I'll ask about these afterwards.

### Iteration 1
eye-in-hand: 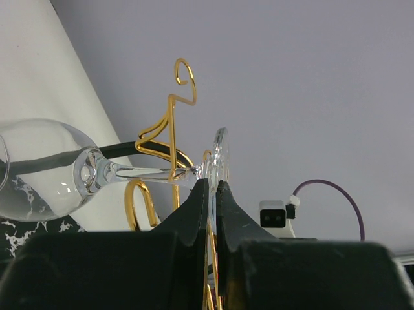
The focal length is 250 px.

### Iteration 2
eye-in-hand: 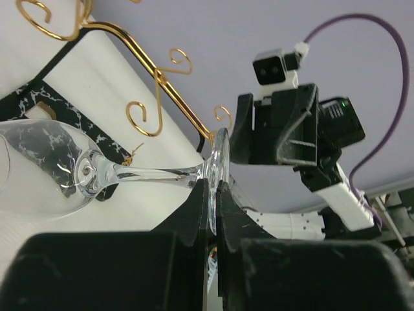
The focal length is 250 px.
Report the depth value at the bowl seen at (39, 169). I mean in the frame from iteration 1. 6.2 inches
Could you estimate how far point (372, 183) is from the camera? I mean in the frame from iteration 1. 28.0 inches
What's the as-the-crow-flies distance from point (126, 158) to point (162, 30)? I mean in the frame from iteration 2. 16.5 inches
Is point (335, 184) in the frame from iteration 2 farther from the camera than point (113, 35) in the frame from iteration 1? no
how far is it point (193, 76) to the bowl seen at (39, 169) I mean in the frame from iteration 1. 20.1 inches
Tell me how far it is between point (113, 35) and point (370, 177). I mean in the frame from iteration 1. 30.4 inches
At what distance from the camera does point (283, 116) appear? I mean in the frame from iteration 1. 25.3 inches
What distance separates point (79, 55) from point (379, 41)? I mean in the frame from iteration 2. 29.4 inches
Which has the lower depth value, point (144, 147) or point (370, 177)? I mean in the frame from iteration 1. point (144, 147)
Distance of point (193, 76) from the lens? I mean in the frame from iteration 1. 24.5 inches
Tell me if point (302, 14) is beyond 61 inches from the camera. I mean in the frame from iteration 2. no
